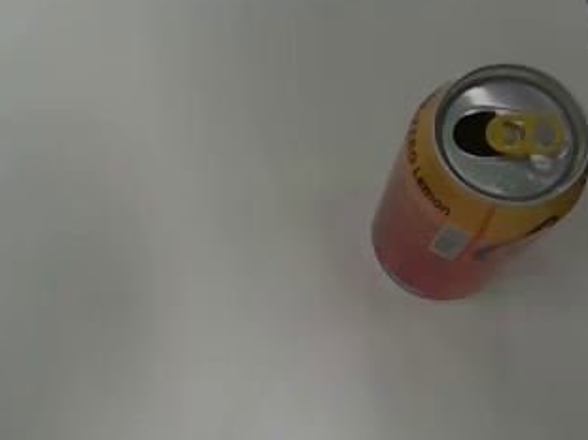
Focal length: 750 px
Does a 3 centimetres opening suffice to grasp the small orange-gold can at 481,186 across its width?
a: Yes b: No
b
